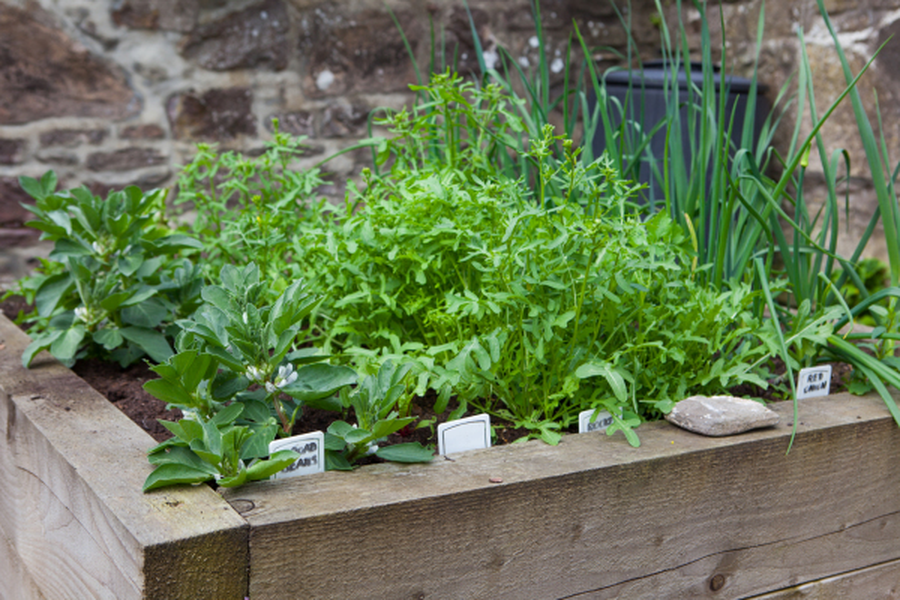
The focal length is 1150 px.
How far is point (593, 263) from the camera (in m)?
1.432
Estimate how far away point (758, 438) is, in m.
1.378
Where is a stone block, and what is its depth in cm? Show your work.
Pixel: (212, 114)
Endpoints: (168, 116), (252, 111)
Span in the image = √((252 - 168)² + (116 - 111)²) = 84 px
Physical span ≈ 20.5 cm
Depth = focal length × physical span / span in the image = 1150 × 20.5 / 84 = 280.7 cm
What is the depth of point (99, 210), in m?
1.652
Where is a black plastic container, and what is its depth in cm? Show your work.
Pixel: (656, 110)
Endpoints: (599, 123), (764, 99)
Span in the image = √((764 - 599)² + (123 - 99)²) = 167 px
Physical span ≈ 38.0 cm
Depth = focal length × physical span / span in the image = 1150 × 38.0 / 167 = 261.7 cm
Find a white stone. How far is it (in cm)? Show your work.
Pixel: (720, 414)
Endpoints: (668, 414), (777, 416)
Span in the image = √((777 - 668)² + (416 - 414)²) = 109 px
Physical span ≈ 13.2 cm
Depth = focal length × physical span / span in the image = 1150 × 13.2 / 109 = 139.3 cm
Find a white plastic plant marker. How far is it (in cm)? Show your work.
Pixel: (306, 453)
Endpoints: (270, 453), (324, 449)
Span in the image = √((324 - 270)² + (453 - 449)²) = 54 px
Physical span ≈ 5.9 cm
Depth = focal length × physical span / span in the image = 1150 × 5.9 / 54 = 125.6 cm
